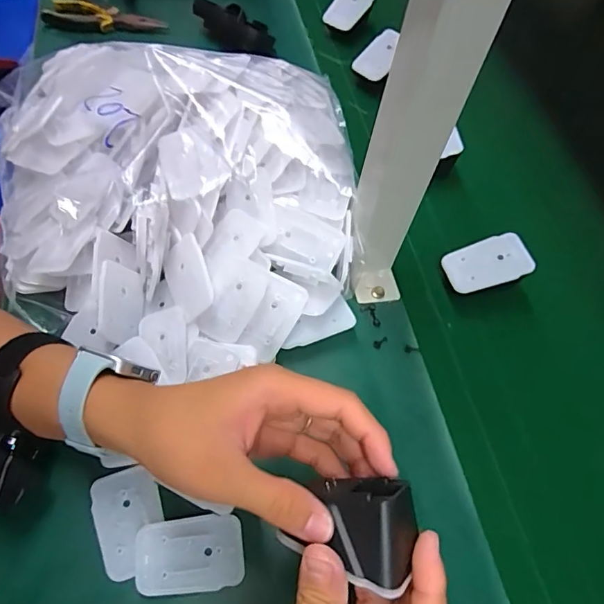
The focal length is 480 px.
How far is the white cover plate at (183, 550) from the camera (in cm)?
31.6
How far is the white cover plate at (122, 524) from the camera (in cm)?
32.7
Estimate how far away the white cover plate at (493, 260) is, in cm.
42.0
